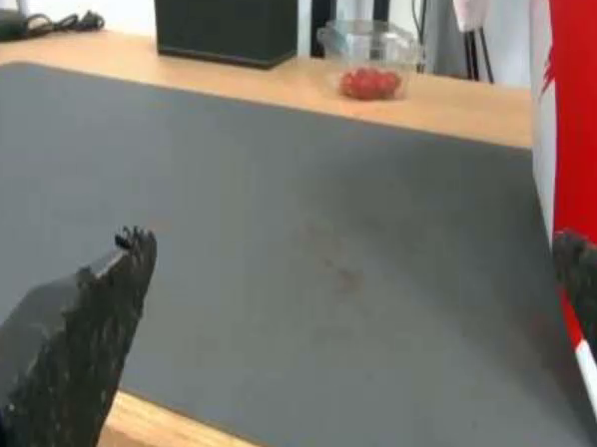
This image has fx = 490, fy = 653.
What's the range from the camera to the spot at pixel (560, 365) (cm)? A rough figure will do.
25 centimetres
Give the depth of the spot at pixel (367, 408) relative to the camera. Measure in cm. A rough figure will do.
23 centimetres
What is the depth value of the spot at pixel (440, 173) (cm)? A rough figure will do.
45 centimetres
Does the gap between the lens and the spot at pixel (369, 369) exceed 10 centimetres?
Yes
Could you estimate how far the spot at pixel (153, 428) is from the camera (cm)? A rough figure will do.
22 centimetres
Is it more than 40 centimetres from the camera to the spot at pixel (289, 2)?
Yes
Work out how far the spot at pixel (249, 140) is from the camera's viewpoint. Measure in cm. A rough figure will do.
51 centimetres
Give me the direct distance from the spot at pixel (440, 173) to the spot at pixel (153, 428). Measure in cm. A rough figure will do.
32 centimetres
